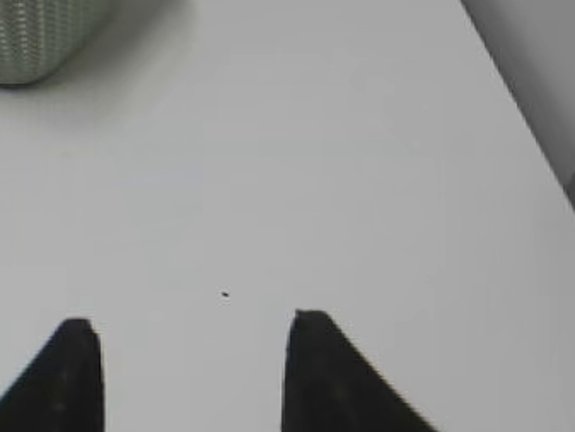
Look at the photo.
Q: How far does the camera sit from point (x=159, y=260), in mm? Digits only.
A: 401
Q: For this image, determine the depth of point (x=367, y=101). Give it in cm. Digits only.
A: 48.5
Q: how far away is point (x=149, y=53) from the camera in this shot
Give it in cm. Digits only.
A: 48.9
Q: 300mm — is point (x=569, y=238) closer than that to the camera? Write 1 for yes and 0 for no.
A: 0
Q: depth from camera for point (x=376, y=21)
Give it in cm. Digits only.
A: 53.0
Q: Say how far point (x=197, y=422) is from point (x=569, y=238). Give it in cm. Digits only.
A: 21.4
